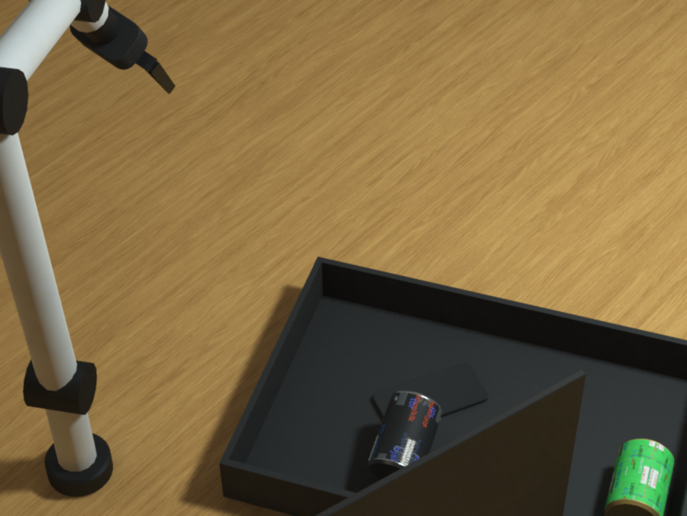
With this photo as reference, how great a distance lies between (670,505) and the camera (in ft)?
6.41

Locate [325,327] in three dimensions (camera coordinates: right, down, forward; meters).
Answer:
(-0.027, 0.103, 2.186)

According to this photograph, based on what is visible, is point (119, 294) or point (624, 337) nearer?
point (624, 337)

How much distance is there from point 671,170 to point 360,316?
61.0cm

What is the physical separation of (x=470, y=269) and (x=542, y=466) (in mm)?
689

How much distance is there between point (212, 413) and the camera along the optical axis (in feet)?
6.81

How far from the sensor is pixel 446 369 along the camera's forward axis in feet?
6.94

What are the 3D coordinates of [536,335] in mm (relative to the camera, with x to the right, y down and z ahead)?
(282, 113, 2141)

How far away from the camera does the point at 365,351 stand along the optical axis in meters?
2.15

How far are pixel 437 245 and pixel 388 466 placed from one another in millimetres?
487

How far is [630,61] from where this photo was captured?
263.0 centimetres

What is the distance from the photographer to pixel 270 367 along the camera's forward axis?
2.04 meters

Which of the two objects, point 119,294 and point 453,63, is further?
point 453,63

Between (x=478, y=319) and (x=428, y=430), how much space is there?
25.9 centimetres

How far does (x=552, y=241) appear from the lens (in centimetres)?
231.2

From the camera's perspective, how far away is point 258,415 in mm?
2024

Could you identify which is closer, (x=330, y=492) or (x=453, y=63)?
(x=330, y=492)
